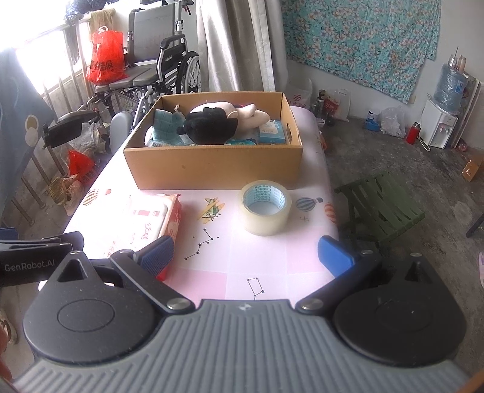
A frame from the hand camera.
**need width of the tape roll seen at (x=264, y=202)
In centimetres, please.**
9.4 cm

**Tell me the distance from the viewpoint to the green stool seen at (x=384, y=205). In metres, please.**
0.719 m

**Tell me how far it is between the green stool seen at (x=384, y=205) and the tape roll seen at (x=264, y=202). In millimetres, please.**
528 mm

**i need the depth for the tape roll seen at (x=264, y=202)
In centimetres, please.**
48.0 cm

